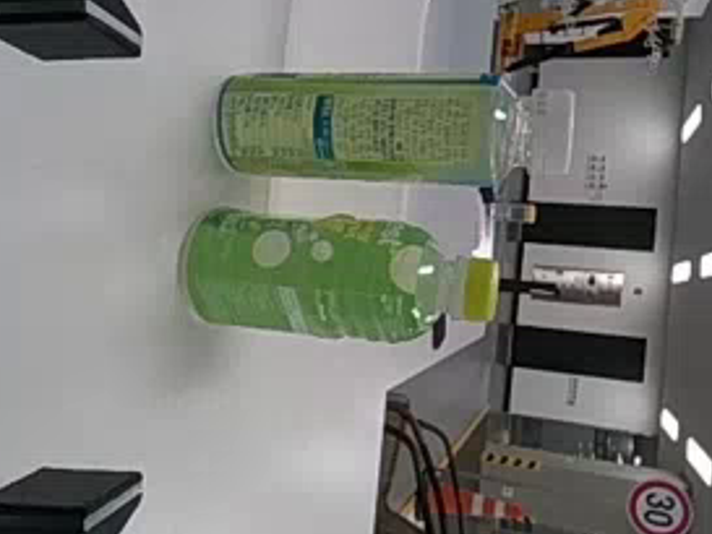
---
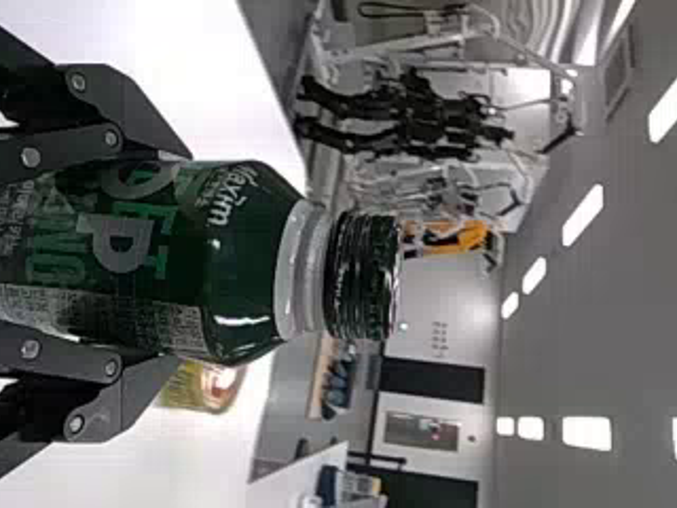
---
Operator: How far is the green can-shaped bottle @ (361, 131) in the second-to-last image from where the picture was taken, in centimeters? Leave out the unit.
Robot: 25
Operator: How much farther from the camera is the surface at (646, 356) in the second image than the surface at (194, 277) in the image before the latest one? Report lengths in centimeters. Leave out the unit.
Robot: 322
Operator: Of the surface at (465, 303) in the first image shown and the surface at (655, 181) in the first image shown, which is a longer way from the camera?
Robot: surface at (655, 181) in the first image shown
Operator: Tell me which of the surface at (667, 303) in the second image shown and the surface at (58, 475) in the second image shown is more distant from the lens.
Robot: surface at (667, 303) in the second image shown
